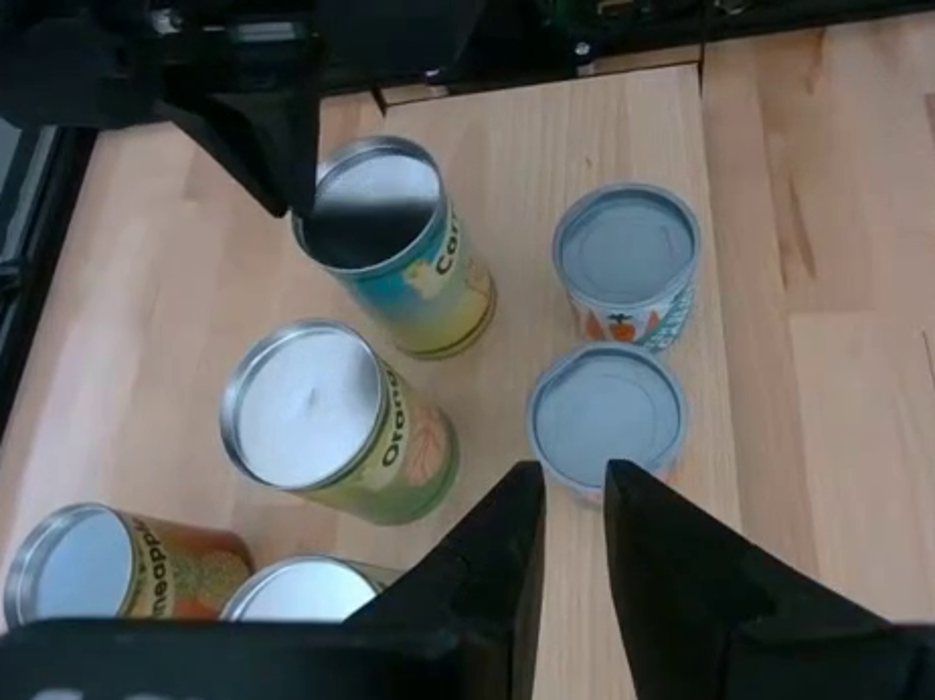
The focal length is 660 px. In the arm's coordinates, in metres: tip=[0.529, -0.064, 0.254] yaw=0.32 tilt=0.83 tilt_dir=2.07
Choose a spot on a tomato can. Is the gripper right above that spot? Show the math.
Tomato can: at (110, 563)
Where the gripper would land: (628, 627)
Offset right in the picture ~ -0.225 m
Offset up in the picture ~ 0.022 m
Picture right, in the arm's axes = (cos(yaw), sin(yaw)) = (cos(0.32), sin(0.32)) = (0.949, 0.315)
Picture up, in the arm's axes = (-sin(yaw), cos(yaw)) = (-0.315, 0.949)
Move = offset right * picture right + offset up * picture up = -0.225 * (0.949, 0.315) + 0.022 * (-0.315, 0.949) = (-0.220, -0.050) m
New position = tip + move = (0.529, -0.064) + (-0.220, -0.050) = (0.309, -0.114) m
Distance to move = sqrt((-0.220)**2 + (-0.050)**2) = 0.226 m
Lined up (within 0.02 m)? 0.226 >= 0.02, so no
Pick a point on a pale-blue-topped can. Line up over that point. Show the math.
Pale-blue-topped can: at (379, 231)
Where the gripper would land: (628, 627)
Offset right in the picture ~ -0.085 m
Offset up in the picture ~ 0.142 m
Picture right, in the arm's axes = (cos(yaw), sin(yaw)) = (cos(0.32), sin(0.32)) = (0.949, 0.315)
Picture up, in the arm's axes = (-sin(yaw), cos(yaw)) = (-0.315, 0.949)
Move = offset right * picture right + offset up * picture up = -0.085 * (0.949, 0.315) + 0.142 * (-0.315, 0.949) = (-0.125, 0.108) m
New position = tip + move = (0.529, -0.064) + (-0.125, 0.108) = (0.404, 0.044) m
Distance to move = sqrt((-0.125)**2 + 0.108**2) = 0.165 m
Already lined up (within 0.02 m)? 0.165 >= 0.02, so no
